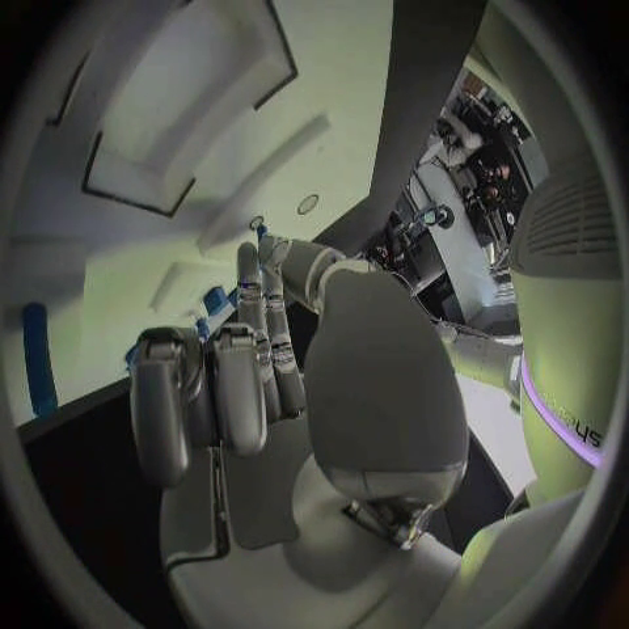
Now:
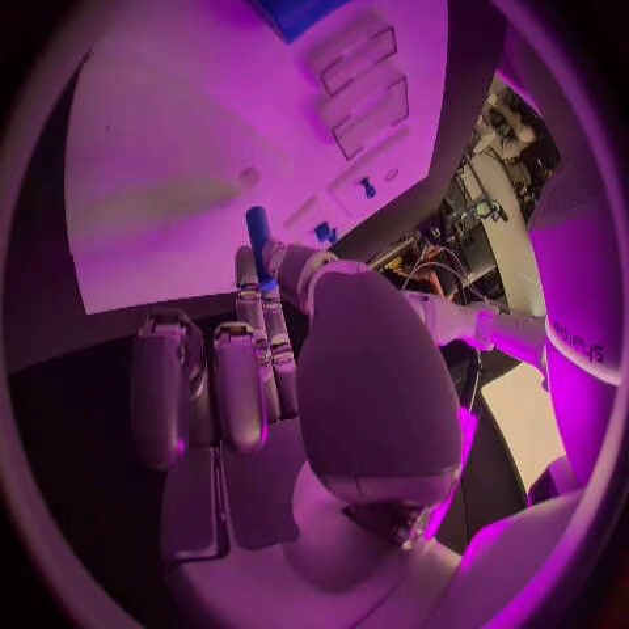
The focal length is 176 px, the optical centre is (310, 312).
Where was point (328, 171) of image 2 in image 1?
[179, 229]
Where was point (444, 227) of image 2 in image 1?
[392, 245]
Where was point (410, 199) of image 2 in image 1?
[349, 225]
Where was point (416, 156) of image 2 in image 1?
[348, 171]
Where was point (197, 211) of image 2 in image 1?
out of view
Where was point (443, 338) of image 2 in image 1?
hidden
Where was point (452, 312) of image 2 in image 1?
hidden
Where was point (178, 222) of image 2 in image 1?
out of view
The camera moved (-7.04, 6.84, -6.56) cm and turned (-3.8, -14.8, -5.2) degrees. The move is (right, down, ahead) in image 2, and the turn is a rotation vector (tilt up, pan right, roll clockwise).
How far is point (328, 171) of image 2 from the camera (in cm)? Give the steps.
Same point in image 1: (179, 229)
Lens distortion: too large to triangulate
Depth ≈ 16.5 cm
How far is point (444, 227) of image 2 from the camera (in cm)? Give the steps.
Same point in image 1: (392, 245)
Lens distortion: too large to triangulate
Depth ≈ 51.8 cm
